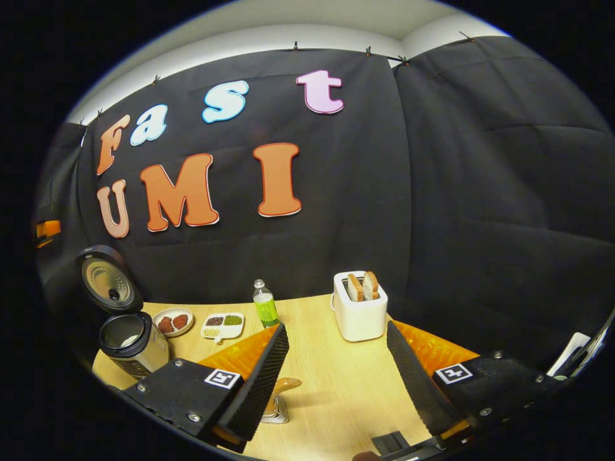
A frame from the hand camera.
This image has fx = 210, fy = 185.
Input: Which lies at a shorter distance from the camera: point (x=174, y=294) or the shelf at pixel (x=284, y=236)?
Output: not in frame
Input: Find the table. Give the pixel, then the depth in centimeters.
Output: (x=331, y=372), 38.7 cm
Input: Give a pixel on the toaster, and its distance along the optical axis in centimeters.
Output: (x=359, y=306), 45.4 cm
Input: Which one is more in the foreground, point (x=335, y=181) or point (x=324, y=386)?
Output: point (x=324, y=386)
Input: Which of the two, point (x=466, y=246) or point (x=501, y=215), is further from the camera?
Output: point (x=466, y=246)
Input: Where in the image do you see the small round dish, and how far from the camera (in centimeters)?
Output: (x=173, y=321), 63.2 cm
